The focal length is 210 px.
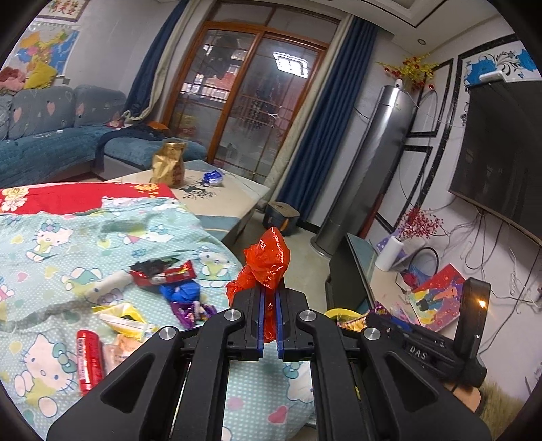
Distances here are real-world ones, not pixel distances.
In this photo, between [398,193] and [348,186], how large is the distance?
0.48 m

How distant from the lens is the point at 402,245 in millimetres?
989

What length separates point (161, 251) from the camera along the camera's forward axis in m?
0.35

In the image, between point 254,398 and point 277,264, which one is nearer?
point 277,264

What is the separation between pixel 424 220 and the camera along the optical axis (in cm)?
90.2

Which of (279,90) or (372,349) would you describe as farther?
(279,90)

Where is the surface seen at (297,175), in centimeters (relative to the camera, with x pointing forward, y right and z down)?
(208.3, 29.0, -47.9)

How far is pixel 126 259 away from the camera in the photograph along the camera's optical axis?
30.6 centimetres

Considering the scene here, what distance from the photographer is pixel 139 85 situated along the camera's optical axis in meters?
1.78

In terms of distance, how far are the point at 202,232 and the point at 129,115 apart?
7.991 feet

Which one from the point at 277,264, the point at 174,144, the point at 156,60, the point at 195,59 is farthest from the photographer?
the point at 195,59

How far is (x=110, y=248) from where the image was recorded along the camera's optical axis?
30.6 centimetres

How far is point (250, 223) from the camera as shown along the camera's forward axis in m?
2.00

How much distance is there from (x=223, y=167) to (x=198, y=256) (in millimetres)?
2335

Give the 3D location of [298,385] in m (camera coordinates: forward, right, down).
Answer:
(0.229, 0.042, 0.233)

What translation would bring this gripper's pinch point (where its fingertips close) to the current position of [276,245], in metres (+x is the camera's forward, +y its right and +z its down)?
(-0.028, 0.004, -0.024)

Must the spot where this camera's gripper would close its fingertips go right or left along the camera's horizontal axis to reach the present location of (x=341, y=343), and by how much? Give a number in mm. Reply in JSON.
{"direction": "right", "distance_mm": 25}

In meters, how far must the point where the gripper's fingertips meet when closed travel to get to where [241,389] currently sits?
0.20

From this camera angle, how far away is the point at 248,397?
0.19 meters

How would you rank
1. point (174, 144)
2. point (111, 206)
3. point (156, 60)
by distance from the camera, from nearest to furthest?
point (111, 206) → point (174, 144) → point (156, 60)

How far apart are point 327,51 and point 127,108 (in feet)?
8.12

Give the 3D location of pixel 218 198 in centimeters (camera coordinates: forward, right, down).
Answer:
(114.0, -28.5, -13.4)

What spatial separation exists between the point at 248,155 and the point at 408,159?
180.6 cm

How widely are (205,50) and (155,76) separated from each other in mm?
770

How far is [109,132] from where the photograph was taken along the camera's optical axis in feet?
4.95

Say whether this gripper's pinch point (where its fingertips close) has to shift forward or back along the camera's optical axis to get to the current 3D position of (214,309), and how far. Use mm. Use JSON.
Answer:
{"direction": "forward", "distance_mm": 167}

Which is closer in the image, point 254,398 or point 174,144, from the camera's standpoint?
point 254,398
